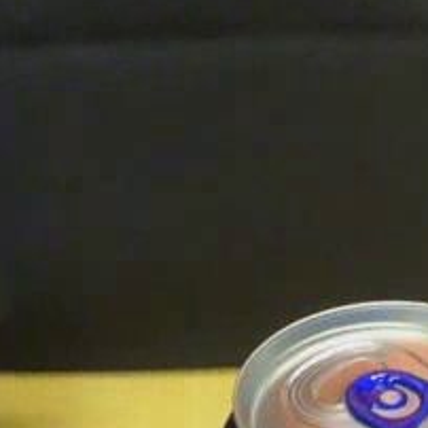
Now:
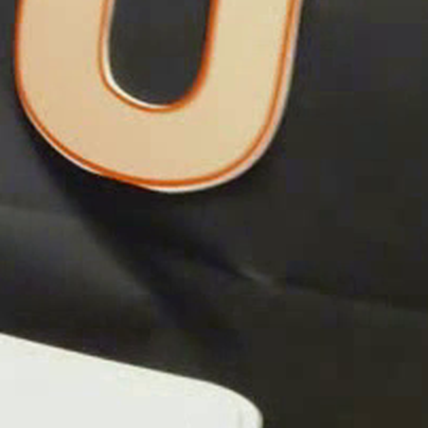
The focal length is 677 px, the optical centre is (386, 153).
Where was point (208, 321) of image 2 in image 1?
out of view
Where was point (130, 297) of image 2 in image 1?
out of view
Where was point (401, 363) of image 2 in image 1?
[138, 120]
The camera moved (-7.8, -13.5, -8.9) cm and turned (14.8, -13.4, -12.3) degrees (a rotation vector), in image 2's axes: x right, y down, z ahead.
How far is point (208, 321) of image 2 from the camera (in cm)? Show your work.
Match in image 1: out of view, so can't triangulate
Estimated depth: about 55.5 cm
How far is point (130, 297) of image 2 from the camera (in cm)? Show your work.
Match in image 1: out of view, so can't triangulate
Estimated depth: about 56.0 cm
